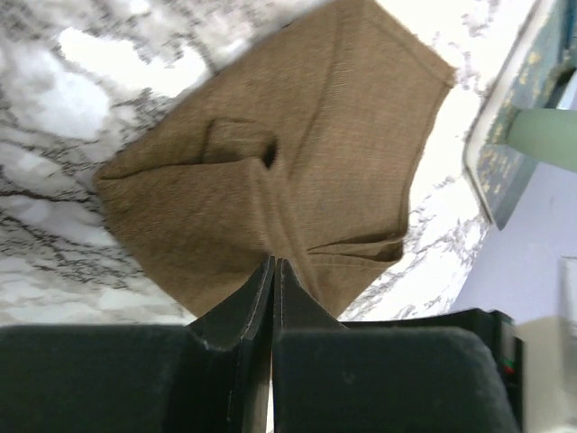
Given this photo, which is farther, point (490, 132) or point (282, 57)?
point (490, 132)

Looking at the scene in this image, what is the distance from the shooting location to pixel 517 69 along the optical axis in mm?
390

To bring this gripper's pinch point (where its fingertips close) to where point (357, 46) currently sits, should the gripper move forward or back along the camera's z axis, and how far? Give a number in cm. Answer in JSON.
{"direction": "forward", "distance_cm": 4.1}

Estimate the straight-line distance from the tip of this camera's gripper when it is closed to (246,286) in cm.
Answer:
4.2

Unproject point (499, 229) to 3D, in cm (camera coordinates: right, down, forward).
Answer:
(45.4, 1.9, 76.3)

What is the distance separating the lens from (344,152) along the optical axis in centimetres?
23.1

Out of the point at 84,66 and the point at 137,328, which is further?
the point at 84,66

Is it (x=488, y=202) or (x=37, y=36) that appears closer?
(x=37, y=36)

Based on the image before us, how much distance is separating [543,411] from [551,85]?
620 millimetres

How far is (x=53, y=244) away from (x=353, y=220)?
0.20m

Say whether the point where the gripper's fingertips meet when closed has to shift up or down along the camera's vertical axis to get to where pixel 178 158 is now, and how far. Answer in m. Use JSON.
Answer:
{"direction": "up", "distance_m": 0.045}

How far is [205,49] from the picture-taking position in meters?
0.14

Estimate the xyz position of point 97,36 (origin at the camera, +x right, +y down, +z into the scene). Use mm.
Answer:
(-61, -59, 111)

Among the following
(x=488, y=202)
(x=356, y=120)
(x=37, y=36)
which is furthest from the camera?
(x=488, y=202)

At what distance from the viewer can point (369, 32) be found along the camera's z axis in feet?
0.65

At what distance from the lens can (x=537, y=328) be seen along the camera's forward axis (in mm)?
169

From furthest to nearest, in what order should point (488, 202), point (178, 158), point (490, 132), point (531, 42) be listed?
point (488, 202) > point (490, 132) > point (531, 42) > point (178, 158)

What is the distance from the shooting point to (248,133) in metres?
0.16

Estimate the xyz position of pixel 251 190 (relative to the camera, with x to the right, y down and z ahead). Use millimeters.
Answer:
(-18, -13, 155)

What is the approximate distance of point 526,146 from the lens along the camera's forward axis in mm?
488

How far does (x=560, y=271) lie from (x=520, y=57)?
0.50 metres

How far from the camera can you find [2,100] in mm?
101

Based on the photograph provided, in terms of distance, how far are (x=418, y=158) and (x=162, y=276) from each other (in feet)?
0.81

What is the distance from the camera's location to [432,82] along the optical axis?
0.28 metres

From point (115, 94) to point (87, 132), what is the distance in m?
0.02

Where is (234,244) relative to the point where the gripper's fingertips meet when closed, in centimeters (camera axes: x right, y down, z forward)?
(-1.9, -0.8, 1.4)

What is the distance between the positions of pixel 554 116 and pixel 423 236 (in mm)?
246
